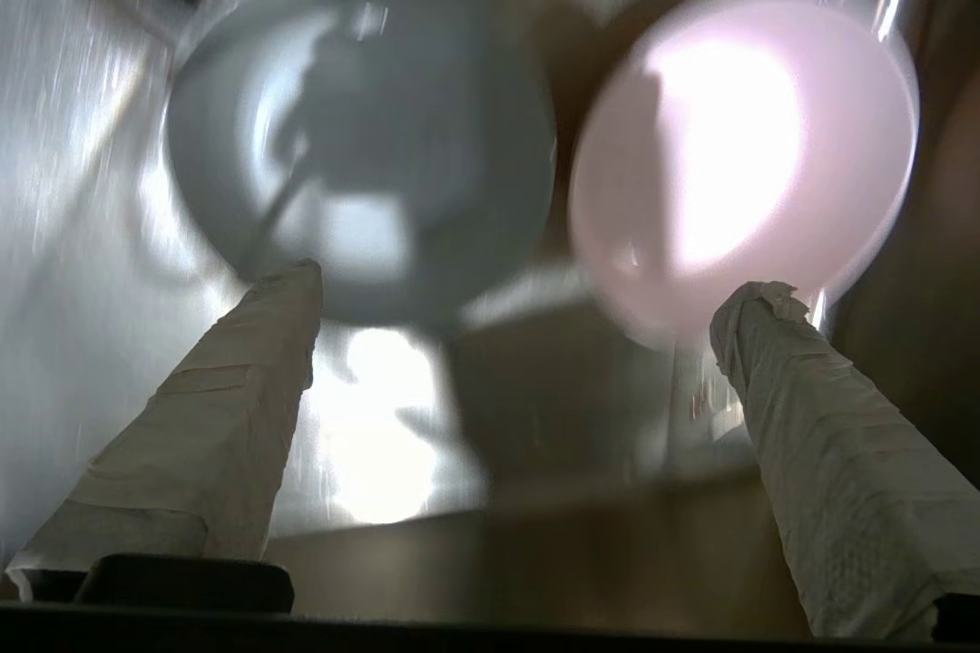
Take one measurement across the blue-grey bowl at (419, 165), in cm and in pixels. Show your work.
Physical size ≈ 15.2 cm
Endpoints: (171, 165), (553, 165)
Size in pixels = 553 - 171 = 382 px
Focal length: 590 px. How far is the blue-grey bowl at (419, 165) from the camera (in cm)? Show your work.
Depth = focal length · physical size / size in pixels = 590 · 15.2 / 382 = 23.5 cm
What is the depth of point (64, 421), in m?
0.264
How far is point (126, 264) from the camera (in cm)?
23.8
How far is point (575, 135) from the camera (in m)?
0.246
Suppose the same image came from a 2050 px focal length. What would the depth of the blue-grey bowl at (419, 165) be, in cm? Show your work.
Depth = focal length · physical size / size in pixels = 2050 · 15.2 / 382 = 81.6 cm
